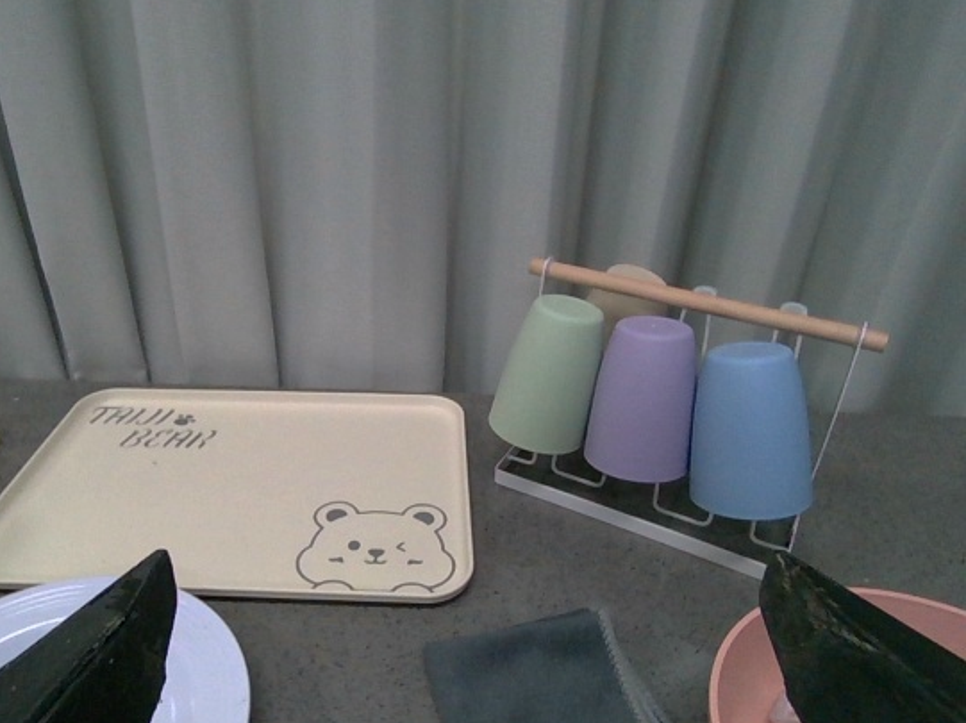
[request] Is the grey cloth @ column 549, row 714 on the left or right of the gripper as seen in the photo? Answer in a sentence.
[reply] Relative to the gripper, the grey cloth @ column 549, row 714 is on the right.
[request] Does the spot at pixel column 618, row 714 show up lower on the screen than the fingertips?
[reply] Yes.
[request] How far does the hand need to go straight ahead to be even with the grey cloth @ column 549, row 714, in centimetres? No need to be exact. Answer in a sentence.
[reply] The forward distance from the fingertips along the gripper's axis to the grey cloth @ column 549, row 714 is 18 cm.
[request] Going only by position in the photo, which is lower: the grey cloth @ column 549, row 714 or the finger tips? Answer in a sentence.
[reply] The grey cloth @ column 549, row 714 is lower in the photo.
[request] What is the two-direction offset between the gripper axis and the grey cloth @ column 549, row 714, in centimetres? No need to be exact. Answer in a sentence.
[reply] The alignment correction needed for the grey cloth @ column 549, row 714 in the gripper's frame is 8 cm to the right and 28 cm down.
